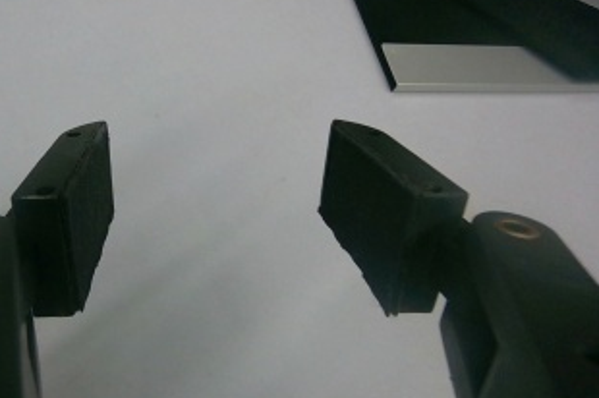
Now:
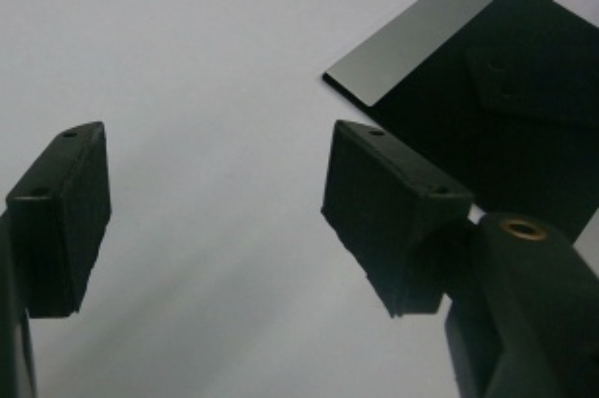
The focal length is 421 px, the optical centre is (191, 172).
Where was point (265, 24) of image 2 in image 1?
[320, 34]
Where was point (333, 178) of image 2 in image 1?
on the gripper
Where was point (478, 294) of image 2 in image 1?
on the gripper
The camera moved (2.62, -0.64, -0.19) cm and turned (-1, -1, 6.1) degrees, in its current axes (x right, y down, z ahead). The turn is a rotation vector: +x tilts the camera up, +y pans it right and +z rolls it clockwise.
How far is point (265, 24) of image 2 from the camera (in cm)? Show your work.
Match in image 1: (320, 34)
Lens distortion: small
Without the rotation = (320, 34) rotated by (1, 1, -6.1) degrees = (313, 12)
Disparity in x = 313 − 265 = 48 px
Pixels from centre = 313 − 191 = 122 px
Depth = (focal length × move right − pixels from centre × move ahead) ÷ disparity = (421 × 2.62 − 122 × (-0.19)) ÷ 48 = (1103.02 − (-23.18)) ÷ 48 = 1126.2 ÷ 48 = 23.5 cm
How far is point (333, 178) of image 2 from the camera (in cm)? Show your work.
Match in image 1: it moves with the camera, so can't triangulate
Depth by eye ≈ 10.7 cm
